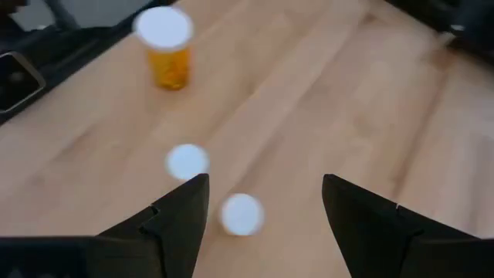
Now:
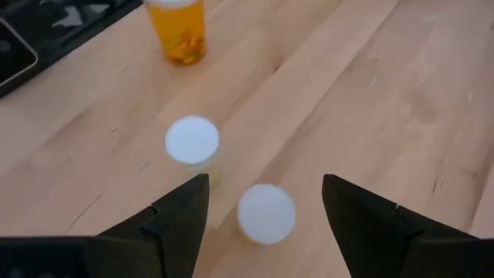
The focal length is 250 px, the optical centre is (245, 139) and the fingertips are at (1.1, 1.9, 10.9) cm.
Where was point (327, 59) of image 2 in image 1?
[291, 85]
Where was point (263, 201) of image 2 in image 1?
[239, 207]
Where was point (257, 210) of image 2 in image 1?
[234, 214]
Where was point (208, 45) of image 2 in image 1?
[194, 71]
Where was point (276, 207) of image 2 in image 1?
[249, 211]
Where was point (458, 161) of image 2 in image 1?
[385, 170]
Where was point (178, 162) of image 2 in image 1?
[169, 175]
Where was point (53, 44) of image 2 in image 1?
[54, 69]
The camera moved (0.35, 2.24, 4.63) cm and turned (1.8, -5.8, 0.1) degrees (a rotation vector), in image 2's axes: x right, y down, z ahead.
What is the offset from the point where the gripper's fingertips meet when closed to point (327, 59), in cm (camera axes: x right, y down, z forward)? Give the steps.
In image 1: (291, 85)
Lens distortion: small
Corrected for the turn = (291, 85) rotated by (-1.8, 5.8, -0.1) degrees = (317, 92)
Disparity in y = 92 - 59 = 33 px
Pixels from centre = 92 - 139 = -47 px
Depth = (focal length × move down - pixels from centre × move ahead) / disparity = (250 × 2.24 - (-47) × 4.63) / 33 = (560 - (-217.61)) / 33 = 777.61 / 33 = 23.6 cm
Right of the camera ≈ 7.8 cm
Down from the camera ≈ -7.7 cm
From the fingertips = (right, down, depth) - fingertips = (7.8, -7.7, 23.6) - (1.1, 1.9, 10.9) = (6.7, -9.6, 12.7) cm
Would the fingertips close on that exact spot? no
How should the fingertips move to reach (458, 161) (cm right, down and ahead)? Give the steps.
In image 1: (385, 170)
Lens distortion: small
Corrected for the turn = (385, 170) rotated by (-1.8, 5.8, -0.1) degrees = (421, 180)
Disparity in x = 421 - 458 = -37 px
Pixels from centre = 421 - 245 = 176 px
Depth = (focal length × move right - pixels from centre × move ahead) / disparity = (250 × 0.35 - 176 × 4.63) / (-37) = (87.5 - 814.88) / (-37) = -727.38 / (-37) = 19.7 cm
Right of the camera ≈ 17.0 cm
Down from the camera ≈ 1.8 cm
From the fingertips = (right, down, depth) - fingertips = (17.0, 1.8, 19.7) - (1.1, 1.9, 10.9) = (15.9, -0.1, 8.8) cm
Would the fingertips close on that exact spot? no
